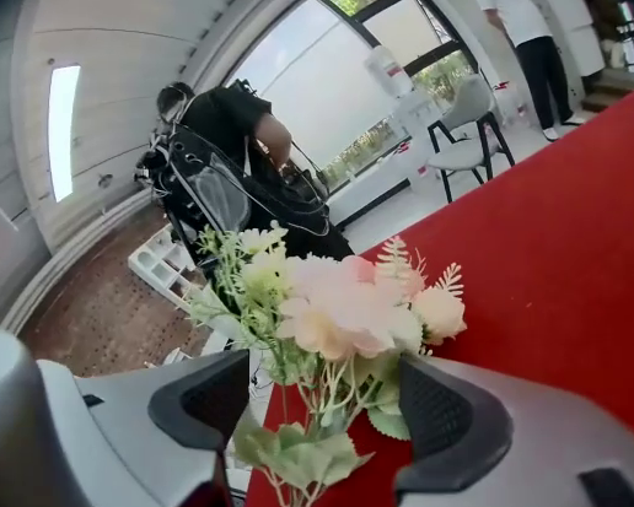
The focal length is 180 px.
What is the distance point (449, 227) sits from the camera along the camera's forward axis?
17.9 centimetres

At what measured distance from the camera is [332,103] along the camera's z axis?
193.8 centimetres

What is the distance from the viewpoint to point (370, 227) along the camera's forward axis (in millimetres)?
2009

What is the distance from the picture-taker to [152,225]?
254.7cm

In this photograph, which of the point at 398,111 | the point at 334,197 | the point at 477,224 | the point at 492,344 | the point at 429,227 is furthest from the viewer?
the point at 334,197

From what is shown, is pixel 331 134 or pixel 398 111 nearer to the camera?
pixel 398 111

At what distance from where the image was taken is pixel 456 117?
2.909 feet

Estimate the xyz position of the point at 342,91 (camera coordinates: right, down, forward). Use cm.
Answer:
(27.8, -193.9, 182.7)

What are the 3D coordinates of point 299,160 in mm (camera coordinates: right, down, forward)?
(-250, -1287, 2432)

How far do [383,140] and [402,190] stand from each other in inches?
28.96

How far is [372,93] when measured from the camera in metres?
1.778

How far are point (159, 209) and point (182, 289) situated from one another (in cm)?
157.5

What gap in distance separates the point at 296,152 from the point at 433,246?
8.546 feet

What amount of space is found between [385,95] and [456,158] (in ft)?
5.261

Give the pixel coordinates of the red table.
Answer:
[574, 237]

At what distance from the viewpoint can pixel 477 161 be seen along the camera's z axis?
712mm

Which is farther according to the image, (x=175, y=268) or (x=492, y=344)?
(x=175, y=268)

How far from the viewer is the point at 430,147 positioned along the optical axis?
144.6cm
